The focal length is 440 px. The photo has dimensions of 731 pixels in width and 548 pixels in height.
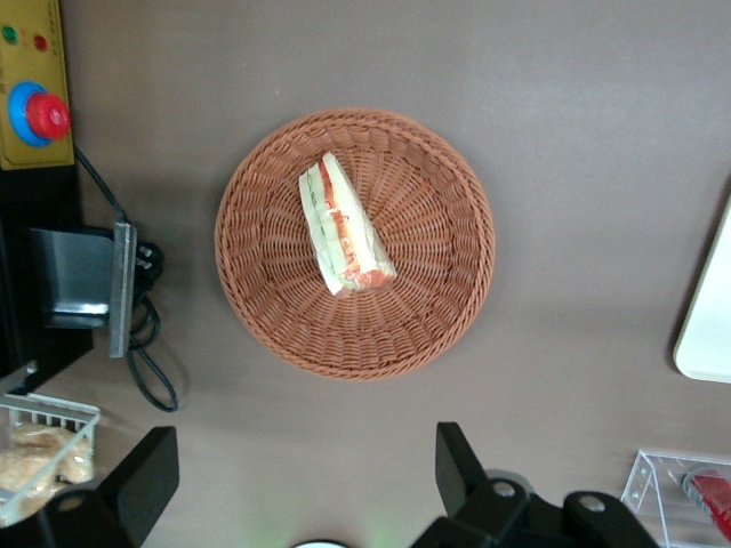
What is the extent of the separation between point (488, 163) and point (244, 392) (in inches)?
16.30

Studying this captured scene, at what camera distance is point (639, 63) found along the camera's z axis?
1.462 feet

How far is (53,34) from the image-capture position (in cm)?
43.1

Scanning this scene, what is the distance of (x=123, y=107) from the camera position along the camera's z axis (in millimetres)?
481

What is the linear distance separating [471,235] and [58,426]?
59.2 cm

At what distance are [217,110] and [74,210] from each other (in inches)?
7.91

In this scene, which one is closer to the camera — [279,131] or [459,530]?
[459,530]

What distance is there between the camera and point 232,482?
628 millimetres

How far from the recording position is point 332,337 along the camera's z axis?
0.538 m

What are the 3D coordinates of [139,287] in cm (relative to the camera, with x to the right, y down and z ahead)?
(-26.9, 0.9, 51.9)

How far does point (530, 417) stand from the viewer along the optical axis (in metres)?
0.574

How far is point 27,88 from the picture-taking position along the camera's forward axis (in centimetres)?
40.0

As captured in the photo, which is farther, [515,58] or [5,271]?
[515,58]

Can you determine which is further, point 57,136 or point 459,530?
point 57,136

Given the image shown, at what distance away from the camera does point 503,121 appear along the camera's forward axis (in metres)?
0.468

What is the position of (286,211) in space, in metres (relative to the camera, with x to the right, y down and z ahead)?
(-0.093, -0.077, 0.498)

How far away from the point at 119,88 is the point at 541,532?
55.4 centimetres

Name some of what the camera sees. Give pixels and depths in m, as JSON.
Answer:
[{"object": "basket", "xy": [446, 309], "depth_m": 0.504}]
